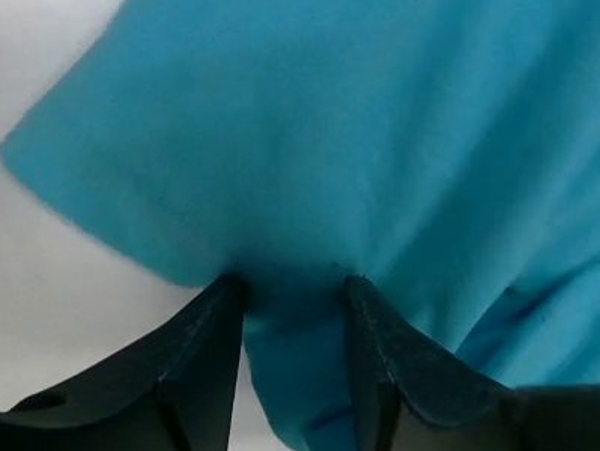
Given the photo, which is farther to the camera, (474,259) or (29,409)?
(474,259)

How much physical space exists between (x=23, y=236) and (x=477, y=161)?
10.9 cm

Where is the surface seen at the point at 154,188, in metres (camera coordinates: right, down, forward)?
(-0.033, -0.008, 0.134)

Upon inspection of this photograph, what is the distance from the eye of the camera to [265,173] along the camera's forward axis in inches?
5.23

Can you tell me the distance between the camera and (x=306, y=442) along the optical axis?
0.167 m

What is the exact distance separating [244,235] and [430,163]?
0.047 metres

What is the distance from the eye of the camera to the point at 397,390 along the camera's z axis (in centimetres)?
7.7

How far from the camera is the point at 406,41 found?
121 millimetres

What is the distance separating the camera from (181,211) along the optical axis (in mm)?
137

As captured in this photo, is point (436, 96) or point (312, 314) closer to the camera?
point (436, 96)

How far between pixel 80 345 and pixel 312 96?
0.091m

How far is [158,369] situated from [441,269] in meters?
0.083

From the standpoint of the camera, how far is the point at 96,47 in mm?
122

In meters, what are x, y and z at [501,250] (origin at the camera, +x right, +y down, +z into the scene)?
(0.049, 0.006, 0.142)

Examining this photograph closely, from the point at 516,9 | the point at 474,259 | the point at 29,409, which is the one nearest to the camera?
the point at 29,409

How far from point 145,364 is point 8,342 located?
86 millimetres

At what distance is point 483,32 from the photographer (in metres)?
0.122

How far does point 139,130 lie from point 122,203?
19 millimetres

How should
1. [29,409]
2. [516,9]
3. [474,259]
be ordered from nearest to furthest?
[29,409] < [516,9] < [474,259]

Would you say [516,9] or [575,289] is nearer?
[516,9]

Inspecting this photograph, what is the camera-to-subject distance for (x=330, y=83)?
124 millimetres

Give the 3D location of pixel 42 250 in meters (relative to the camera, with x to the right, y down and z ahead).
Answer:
(-0.063, 0.006, 0.144)

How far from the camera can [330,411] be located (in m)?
0.163
